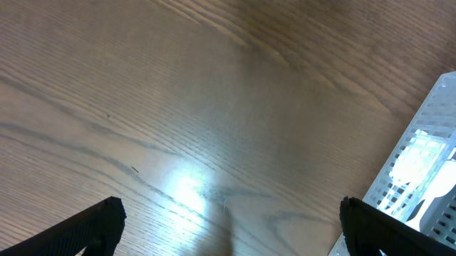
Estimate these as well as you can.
**Looking at the image, is the white container near (427, 167) situated on the gripper's left or right?
[A] left
[B] right**
[B] right

**How much reach is still needed along the approach axis to get level with the white container near (427, 167)?
[A] 10.3 cm
[B] 68.2 cm
[C] 19.3 cm
[D] 36.3 cm**
[C] 19.3 cm

